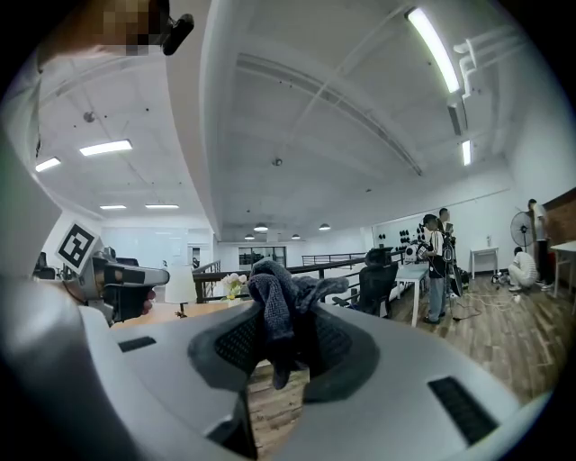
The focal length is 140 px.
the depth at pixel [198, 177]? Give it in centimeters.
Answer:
~148.5 cm
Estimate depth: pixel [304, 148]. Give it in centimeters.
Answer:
~281.2 cm
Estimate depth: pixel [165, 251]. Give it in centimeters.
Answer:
~403.0 cm
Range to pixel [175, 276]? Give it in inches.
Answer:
~20.8 in
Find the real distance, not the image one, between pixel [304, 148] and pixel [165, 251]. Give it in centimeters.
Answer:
~572.0 cm
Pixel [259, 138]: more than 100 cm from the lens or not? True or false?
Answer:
true
